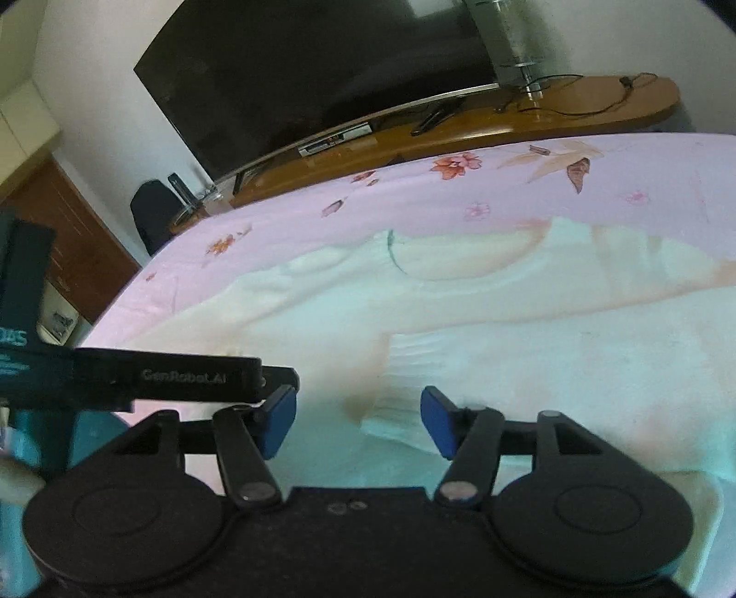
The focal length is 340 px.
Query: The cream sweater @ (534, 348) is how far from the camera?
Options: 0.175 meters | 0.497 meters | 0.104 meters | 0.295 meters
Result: 0.175 meters
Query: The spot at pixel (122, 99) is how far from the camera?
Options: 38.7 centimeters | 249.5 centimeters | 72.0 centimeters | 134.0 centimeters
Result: 134.0 centimeters
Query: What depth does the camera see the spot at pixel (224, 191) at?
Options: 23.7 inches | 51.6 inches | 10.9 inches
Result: 51.6 inches
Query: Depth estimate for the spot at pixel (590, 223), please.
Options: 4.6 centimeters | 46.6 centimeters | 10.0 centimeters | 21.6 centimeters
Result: 21.6 centimeters
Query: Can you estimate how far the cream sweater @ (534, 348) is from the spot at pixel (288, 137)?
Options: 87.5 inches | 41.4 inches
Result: 41.4 inches
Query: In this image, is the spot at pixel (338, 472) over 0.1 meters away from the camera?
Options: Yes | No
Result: Yes
